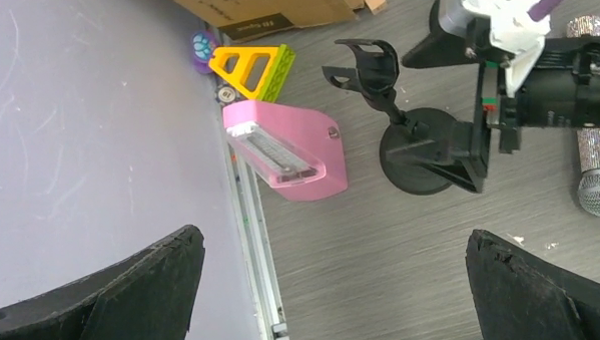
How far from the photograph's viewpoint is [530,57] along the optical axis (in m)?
0.218

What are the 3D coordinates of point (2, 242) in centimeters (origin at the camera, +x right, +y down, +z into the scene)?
(-23.8, 5.8, 37.2)

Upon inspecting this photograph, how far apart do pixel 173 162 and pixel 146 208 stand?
0.092 m

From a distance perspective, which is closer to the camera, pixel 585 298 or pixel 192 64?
pixel 585 298

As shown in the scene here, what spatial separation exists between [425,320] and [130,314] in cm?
48.1

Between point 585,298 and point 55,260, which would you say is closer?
point 585,298

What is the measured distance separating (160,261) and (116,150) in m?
0.439

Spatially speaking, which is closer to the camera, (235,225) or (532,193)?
(532,193)

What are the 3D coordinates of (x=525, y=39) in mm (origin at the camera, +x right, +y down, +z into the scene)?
(112, -65, 205)

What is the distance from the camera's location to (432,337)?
19.97 inches

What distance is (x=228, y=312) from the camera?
601mm

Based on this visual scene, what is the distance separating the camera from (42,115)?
0.446 meters

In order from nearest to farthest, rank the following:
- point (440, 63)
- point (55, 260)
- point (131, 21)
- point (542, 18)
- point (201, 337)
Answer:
1. point (542, 18)
2. point (440, 63)
3. point (55, 260)
4. point (201, 337)
5. point (131, 21)

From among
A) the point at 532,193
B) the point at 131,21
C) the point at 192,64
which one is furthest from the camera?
the point at 192,64

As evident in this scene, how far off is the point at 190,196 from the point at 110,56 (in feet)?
0.659

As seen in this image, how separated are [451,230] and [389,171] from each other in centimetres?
10.9

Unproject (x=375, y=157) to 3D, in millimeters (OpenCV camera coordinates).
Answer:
(103, -16, 582)

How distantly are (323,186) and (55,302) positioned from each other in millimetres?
480

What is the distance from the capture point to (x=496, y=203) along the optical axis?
50.6 centimetres

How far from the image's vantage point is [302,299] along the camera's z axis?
58.6cm

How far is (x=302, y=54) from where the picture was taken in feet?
2.171

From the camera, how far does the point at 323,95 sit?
633 millimetres

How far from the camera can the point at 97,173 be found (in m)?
0.484
